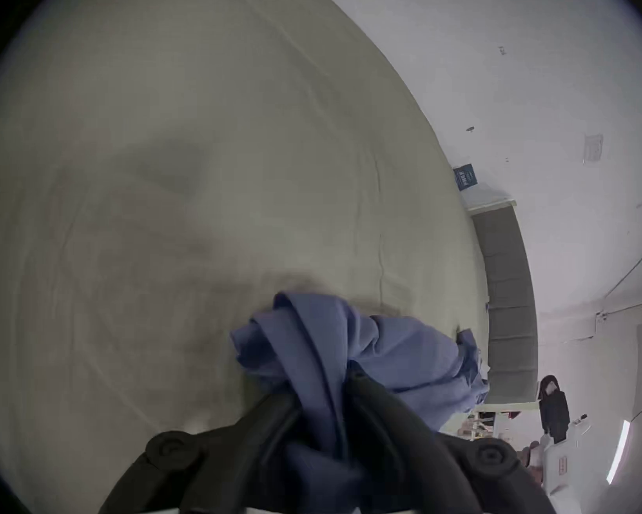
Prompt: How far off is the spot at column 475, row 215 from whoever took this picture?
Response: 45.9 inches.

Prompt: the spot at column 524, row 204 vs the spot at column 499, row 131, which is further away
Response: The spot at column 524, row 204.

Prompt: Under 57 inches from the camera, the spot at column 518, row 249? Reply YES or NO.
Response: YES.

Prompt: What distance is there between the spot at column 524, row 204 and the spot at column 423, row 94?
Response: 41.3 inches.

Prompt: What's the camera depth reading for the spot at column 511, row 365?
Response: 27.4 inches.

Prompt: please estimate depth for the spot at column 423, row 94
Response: 28.4 inches.

